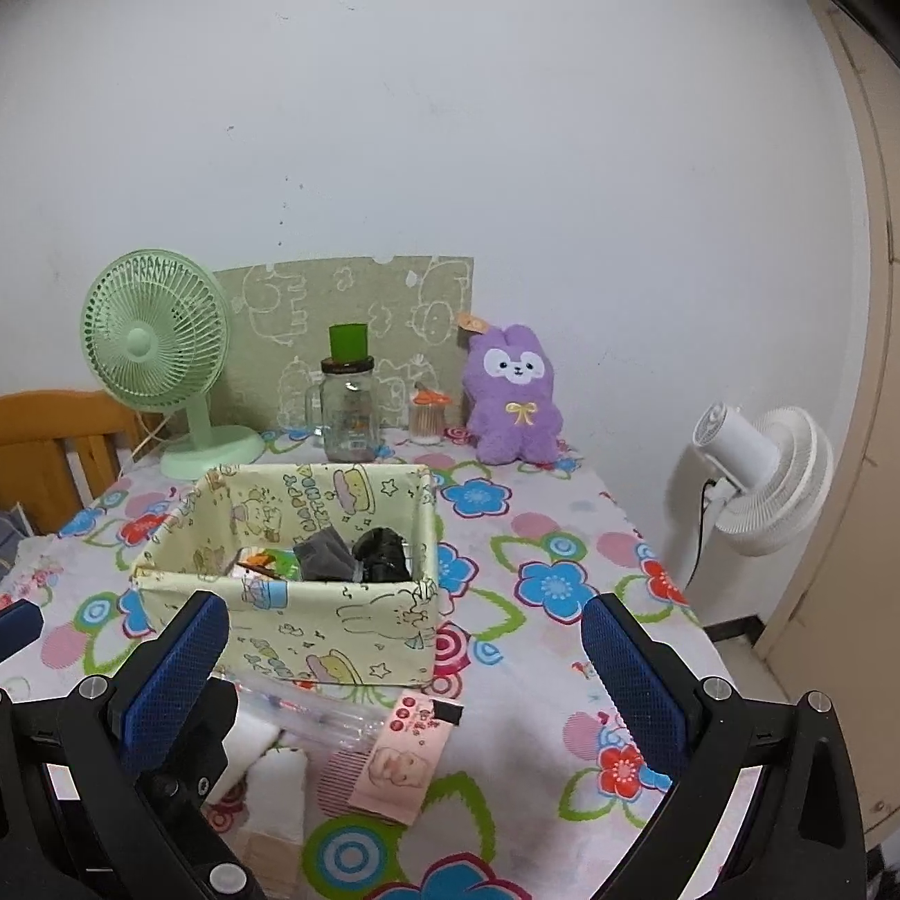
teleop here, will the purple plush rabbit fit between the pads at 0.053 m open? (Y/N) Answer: N
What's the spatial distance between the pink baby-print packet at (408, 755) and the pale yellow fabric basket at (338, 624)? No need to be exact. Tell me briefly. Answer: Approximately 0.09 m.
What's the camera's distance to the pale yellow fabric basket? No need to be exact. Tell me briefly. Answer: About 0.24 m from the camera.
